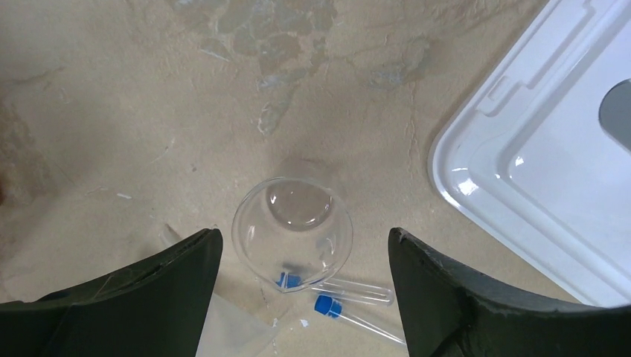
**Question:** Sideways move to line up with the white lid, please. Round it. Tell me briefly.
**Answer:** 14 cm right or so.

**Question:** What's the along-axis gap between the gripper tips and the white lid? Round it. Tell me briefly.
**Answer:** About 6 cm.

